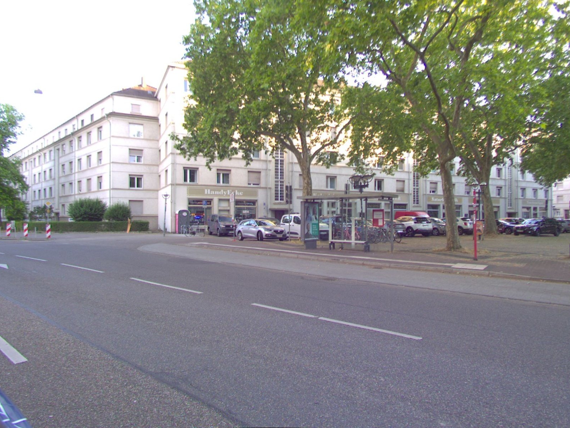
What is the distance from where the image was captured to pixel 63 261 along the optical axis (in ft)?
42.4

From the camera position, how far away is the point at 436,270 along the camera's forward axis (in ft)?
37.7

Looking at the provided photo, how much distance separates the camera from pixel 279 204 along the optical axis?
134 feet

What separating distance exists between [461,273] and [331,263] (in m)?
4.44

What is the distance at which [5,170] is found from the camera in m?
44.8

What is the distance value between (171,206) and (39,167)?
42775 millimetres

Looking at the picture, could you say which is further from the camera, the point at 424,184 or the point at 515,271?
the point at 424,184

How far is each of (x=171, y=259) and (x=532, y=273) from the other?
40.1ft

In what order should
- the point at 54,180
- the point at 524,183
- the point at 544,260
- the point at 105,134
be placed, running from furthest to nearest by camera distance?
the point at 524,183 → the point at 54,180 → the point at 105,134 → the point at 544,260

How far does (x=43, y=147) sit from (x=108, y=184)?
3191cm

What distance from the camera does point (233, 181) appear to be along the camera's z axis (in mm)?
38275

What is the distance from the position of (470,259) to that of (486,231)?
18409mm

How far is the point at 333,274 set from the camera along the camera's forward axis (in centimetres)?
1093

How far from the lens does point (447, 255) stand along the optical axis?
1420cm

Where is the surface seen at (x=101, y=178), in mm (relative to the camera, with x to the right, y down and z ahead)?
(-22524, -4163, 42749)

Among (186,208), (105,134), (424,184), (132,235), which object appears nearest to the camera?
(132,235)

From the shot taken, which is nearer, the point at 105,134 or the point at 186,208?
the point at 186,208

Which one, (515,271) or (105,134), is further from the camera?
(105,134)

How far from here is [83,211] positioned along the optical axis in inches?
1420

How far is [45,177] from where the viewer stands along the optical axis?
59.6 metres

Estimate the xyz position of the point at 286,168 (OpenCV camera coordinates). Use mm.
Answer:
(105, -5125, 41431)

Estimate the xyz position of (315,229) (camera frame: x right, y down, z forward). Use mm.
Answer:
(1488, 730, 17545)

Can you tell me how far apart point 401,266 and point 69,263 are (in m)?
11.5
